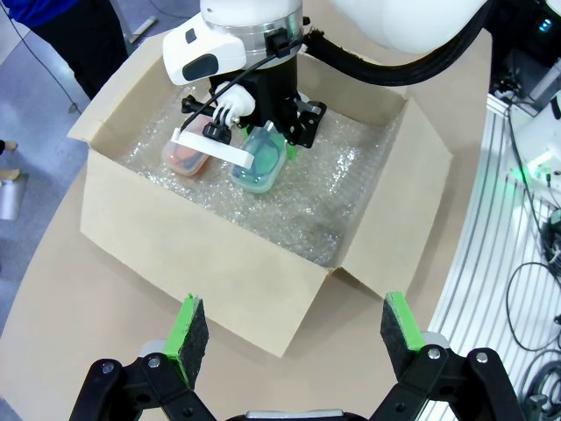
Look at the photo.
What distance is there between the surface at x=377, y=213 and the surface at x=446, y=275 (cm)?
Roughly 17.9 centimetres in a straight line.
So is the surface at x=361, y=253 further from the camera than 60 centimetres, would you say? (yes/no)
no
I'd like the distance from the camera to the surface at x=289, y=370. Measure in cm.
Estimated at 37.3 centimetres.
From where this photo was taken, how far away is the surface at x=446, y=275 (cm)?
Roughly 40.8 centimetres from the viewpoint.
